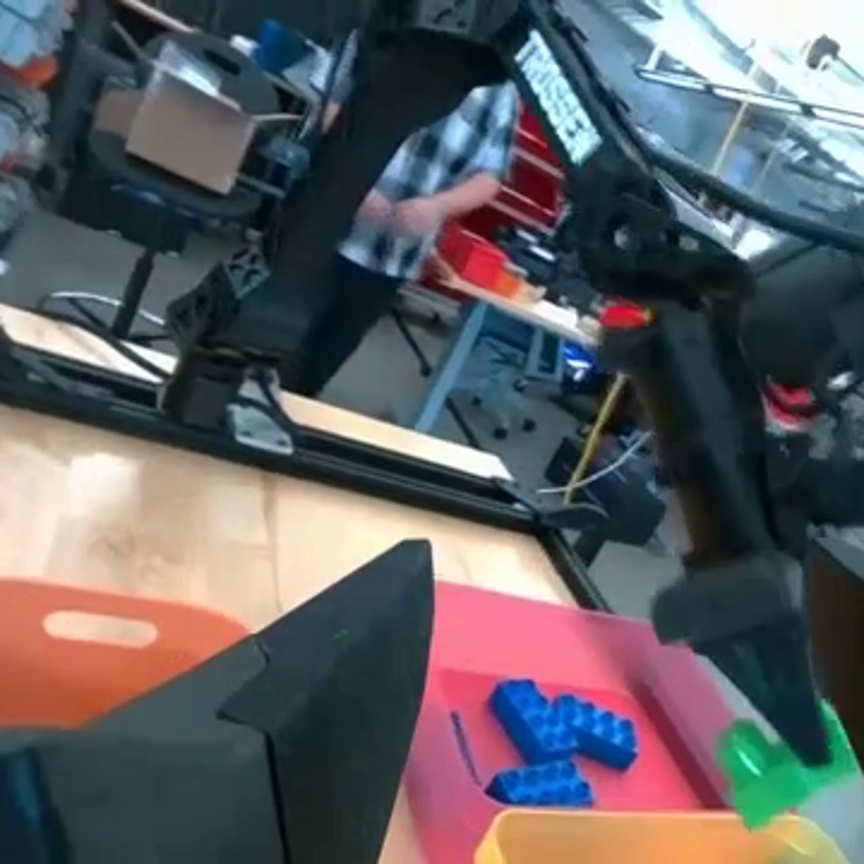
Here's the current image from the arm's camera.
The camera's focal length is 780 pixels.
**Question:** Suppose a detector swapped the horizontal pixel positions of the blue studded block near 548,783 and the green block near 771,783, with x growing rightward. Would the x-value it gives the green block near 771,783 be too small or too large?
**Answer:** Too small.

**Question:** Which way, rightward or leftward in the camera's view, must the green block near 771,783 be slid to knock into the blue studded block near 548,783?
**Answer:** Leftward.

